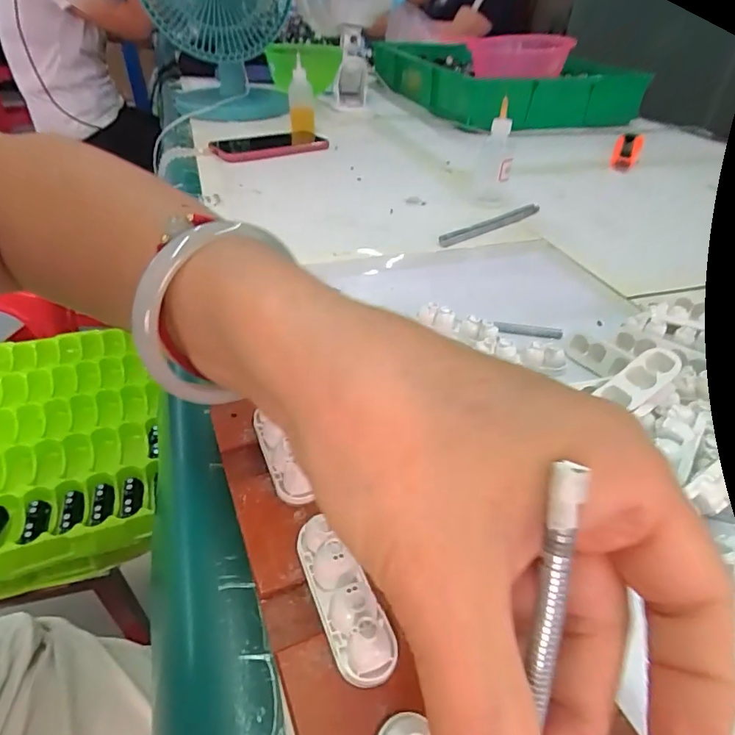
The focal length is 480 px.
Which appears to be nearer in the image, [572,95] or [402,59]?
[572,95]

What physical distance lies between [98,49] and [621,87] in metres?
1.543

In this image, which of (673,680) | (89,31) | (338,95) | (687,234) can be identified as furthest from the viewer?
(89,31)

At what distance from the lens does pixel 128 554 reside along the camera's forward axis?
0.516 m

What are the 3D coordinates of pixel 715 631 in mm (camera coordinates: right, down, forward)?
(75, 57, 103)

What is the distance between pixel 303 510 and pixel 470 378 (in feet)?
0.419

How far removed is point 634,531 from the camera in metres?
0.104

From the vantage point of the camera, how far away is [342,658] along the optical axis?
0.529 feet

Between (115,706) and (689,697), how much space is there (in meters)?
0.333

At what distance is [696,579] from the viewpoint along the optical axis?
4.13 inches

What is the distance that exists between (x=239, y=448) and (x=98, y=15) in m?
2.078

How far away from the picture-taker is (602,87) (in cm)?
86.6

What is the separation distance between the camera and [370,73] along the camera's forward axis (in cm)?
101.2

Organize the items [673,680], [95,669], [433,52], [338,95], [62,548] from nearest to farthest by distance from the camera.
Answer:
[673,680] < [95,669] < [62,548] < [338,95] < [433,52]

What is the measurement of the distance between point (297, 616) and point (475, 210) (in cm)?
47.8

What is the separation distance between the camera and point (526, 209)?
0.533 metres

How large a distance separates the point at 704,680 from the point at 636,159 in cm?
80.5

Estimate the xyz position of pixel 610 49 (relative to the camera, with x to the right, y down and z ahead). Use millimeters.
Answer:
(568, -743, 1126)

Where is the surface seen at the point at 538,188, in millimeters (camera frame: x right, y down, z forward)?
(209, -219, 590)

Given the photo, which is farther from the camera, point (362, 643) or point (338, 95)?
point (338, 95)

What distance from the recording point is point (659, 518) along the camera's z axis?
0.335ft

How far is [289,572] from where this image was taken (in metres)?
0.185

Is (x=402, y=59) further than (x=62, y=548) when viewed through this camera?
Yes
